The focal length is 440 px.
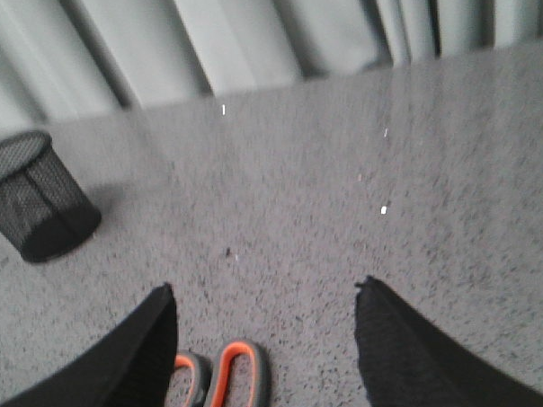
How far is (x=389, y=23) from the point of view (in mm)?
529

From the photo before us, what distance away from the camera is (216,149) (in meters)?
0.488

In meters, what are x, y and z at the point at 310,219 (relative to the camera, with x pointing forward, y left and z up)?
(0.357, -0.032, -0.013)

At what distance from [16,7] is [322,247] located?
0.524 meters

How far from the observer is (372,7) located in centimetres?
53.5

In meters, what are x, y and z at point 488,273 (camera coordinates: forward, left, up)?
(0.276, -0.134, -0.043)

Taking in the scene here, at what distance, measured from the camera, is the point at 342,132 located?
44.3 centimetres

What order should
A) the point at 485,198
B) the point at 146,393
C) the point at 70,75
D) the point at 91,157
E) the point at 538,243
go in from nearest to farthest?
the point at 146,393, the point at 538,243, the point at 485,198, the point at 91,157, the point at 70,75

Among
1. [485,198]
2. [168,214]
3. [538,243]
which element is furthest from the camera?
[168,214]

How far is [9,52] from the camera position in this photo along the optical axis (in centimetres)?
66.4

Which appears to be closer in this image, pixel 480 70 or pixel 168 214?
pixel 168 214

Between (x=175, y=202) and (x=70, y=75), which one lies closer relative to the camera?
(x=175, y=202)

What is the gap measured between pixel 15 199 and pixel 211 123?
0.234m

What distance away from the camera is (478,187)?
1.092ft

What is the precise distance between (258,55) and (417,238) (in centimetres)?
35.2

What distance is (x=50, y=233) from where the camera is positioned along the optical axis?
0.407 m

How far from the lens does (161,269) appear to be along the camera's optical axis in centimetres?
36.3

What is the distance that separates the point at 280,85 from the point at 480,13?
24.7 centimetres

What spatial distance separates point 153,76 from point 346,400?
516 millimetres

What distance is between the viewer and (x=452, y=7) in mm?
511

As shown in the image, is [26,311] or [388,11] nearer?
[26,311]

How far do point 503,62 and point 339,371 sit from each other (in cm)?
37.7

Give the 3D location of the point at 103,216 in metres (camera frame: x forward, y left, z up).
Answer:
(0.448, 0.170, -0.014)
